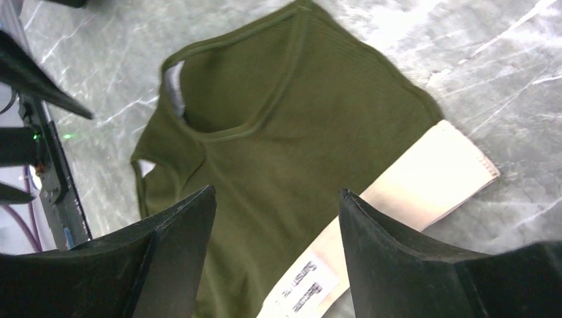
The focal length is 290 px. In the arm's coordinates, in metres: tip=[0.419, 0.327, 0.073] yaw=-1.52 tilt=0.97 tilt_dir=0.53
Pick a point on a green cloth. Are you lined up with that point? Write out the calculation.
Green cloth: at (307, 114)
Going straight down, the gripper lands at: (321, 182)
Gap right in the picture: about -0.009 m
Gap up in the picture: about 0.046 m
Picture right, in the arm's axes = (cos(yaw), sin(yaw)) = (cos(-1.52), sin(-1.52)) = (0.051, -0.999)
Picture up, in the arm's axes = (-sin(yaw), cos(yaw)) = (0.999, 0.051)
Move = gap right * picture right + gap up * picture up = -0.009 * (0.051, -0.999) + 0.046 * (0.999, 0.051) = (0.045, 0.011) m
New position = tip + move = (0.419, 0.327) + (0.045, 0.011) = (0.464, 0.338) m
Distance to move = sqrt(0.045^2 + 0.011^2) = 0.046 m
Lined up (within 0.02 m)? 0.046 >= 0.02, so no
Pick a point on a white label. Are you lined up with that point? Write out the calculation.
White label: at (303, 293)
Going straight down, the gripper lands at: (321, 182)
Gap right in the picture: about -0.015 m
Gap up in the picture: about -0.081 m
Picture right, in the arm's axes = (cos(yaw), sin(yaw)) = (cos(-1.52), sin(-1.52)) = (0.051, -0.999)
Picture up, in the arm's axes = (-sin(yaw), cos(yaw)) = (0.999, 0.051)
Move = gap right * picture right + gap up * picture up = -0.015 * (0.051, -0.999) + (-0.081) * (0.999, 0.051) = (-0.082, 0.011) m
New position = tip + move = (0.419, 0.327) + (-0.082, 0.011) = (0.337, 0.338) m
Distance to move = sqrt((-0.082)^2 + 0.011^2) = 0.083 m
Lined up (within 0.02 m)? 0.083 >= 0.02, so no
